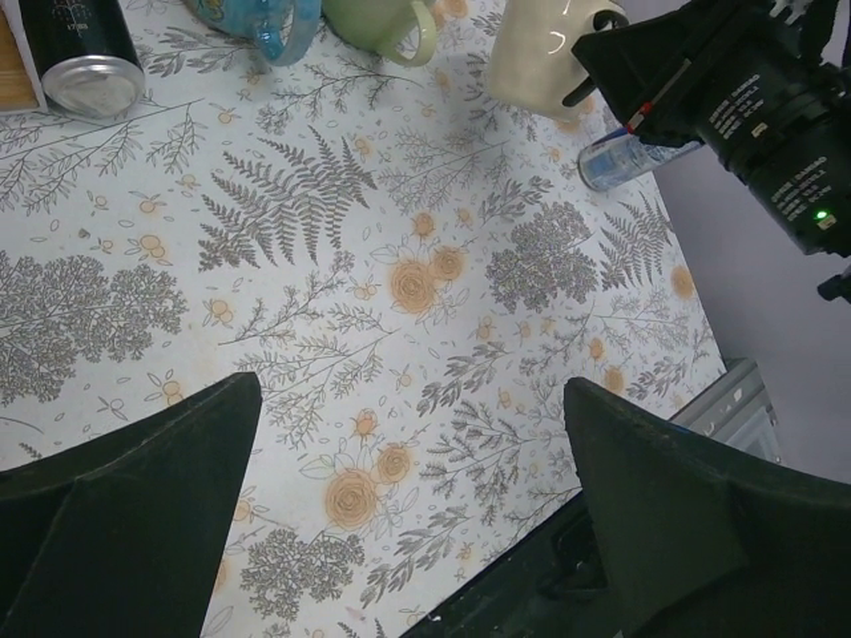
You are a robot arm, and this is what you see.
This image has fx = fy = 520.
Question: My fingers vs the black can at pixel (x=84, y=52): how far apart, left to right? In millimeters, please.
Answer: 182 millimeters to the left

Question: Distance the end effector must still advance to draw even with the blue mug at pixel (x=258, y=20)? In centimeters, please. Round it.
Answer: 31 centimeters

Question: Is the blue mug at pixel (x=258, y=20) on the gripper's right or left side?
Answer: left

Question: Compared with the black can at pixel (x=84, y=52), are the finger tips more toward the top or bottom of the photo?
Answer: bottom

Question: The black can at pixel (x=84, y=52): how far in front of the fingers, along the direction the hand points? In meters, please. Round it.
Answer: 0.21 meters

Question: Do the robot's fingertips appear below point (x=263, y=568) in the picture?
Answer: no

